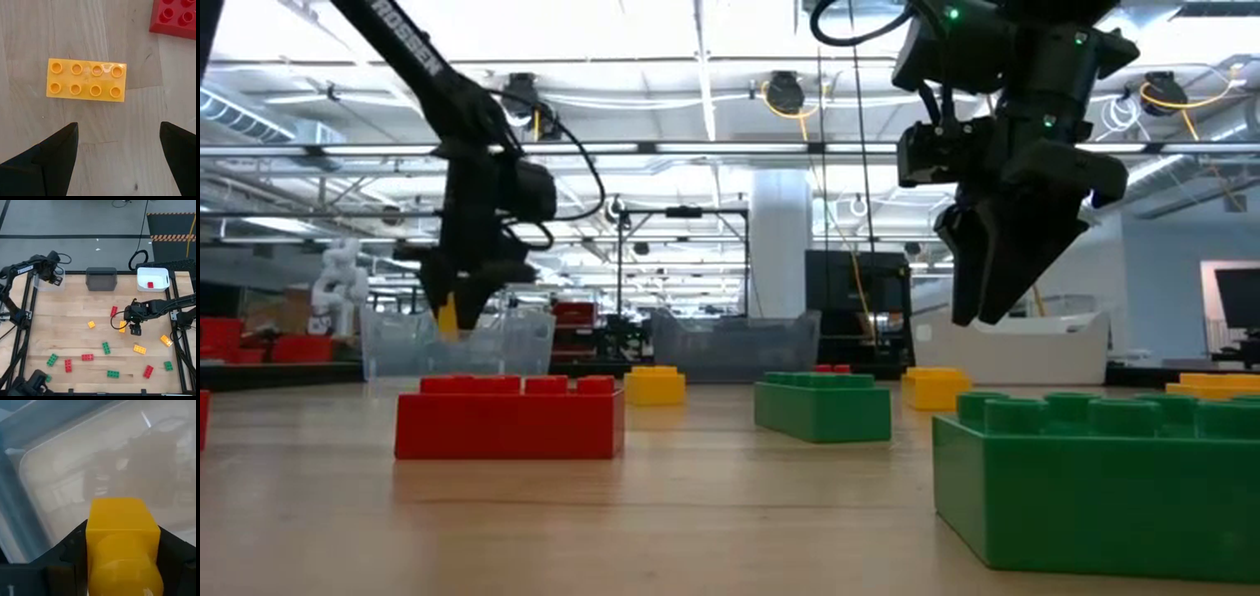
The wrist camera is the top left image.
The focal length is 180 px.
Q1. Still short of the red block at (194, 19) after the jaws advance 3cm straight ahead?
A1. yep

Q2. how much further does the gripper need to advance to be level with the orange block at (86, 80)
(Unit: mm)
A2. About 39mm along the axis.

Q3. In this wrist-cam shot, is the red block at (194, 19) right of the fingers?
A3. yep

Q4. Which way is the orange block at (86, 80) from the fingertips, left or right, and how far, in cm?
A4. Close to 2.2cm to the left.

